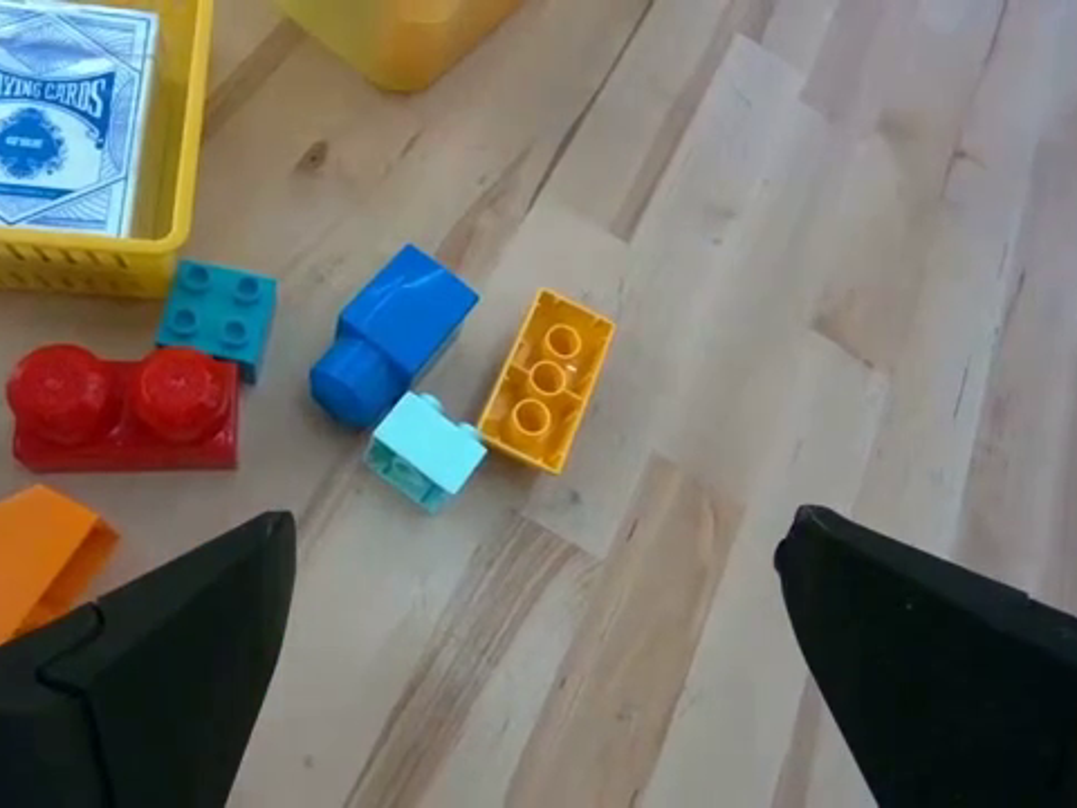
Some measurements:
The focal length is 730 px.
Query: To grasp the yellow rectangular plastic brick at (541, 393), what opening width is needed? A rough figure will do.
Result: 3 cm
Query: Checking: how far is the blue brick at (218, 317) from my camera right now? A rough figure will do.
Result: 24 cm
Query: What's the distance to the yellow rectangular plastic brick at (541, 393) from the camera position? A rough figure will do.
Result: 25 cm
